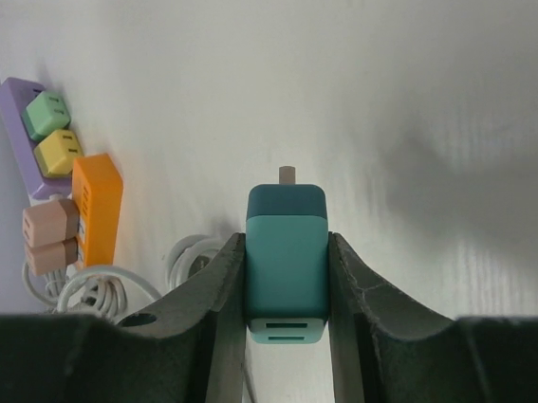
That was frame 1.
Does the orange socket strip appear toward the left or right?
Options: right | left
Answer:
left
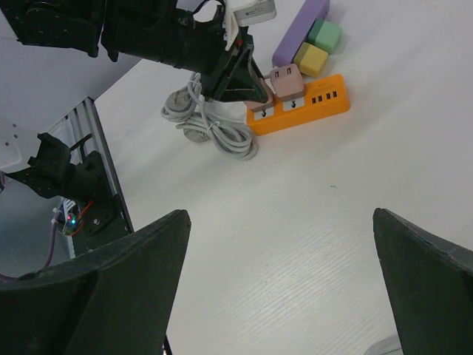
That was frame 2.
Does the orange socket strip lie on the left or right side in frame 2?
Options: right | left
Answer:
right
